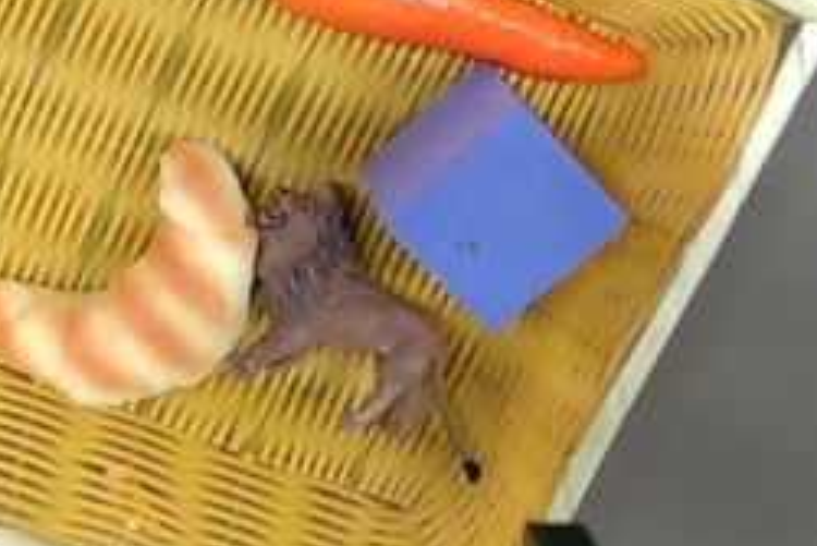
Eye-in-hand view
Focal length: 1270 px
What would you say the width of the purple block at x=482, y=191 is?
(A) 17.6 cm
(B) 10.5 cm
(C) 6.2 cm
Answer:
(C) 6.2 cm
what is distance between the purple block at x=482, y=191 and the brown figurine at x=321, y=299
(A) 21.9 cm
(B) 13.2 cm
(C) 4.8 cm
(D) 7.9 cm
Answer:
(D) 7.9 cm
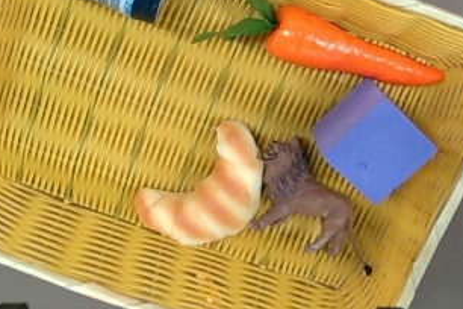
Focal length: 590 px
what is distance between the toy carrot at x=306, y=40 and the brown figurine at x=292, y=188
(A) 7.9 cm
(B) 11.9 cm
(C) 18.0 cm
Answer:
(B) 11.9 cm
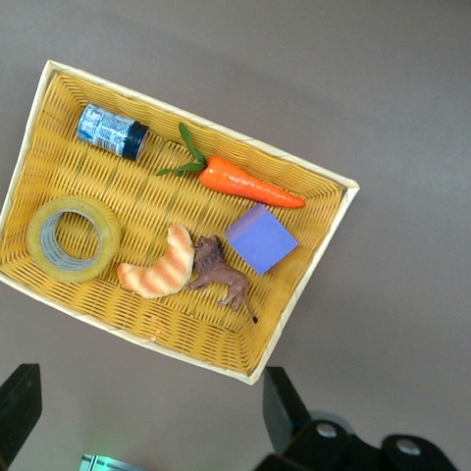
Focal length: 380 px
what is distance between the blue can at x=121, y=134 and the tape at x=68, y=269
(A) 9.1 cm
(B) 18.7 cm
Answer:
(B) 18.7 cm
